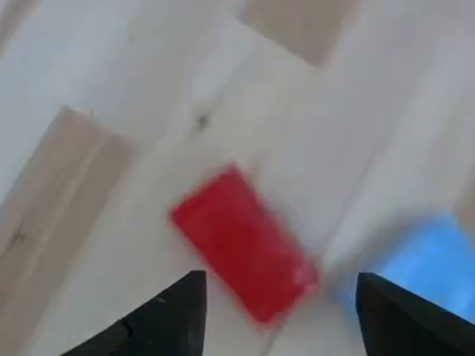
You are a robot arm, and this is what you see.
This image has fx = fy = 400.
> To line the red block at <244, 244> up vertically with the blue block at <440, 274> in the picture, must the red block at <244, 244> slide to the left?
No
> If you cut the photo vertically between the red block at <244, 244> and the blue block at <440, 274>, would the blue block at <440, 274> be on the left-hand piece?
No
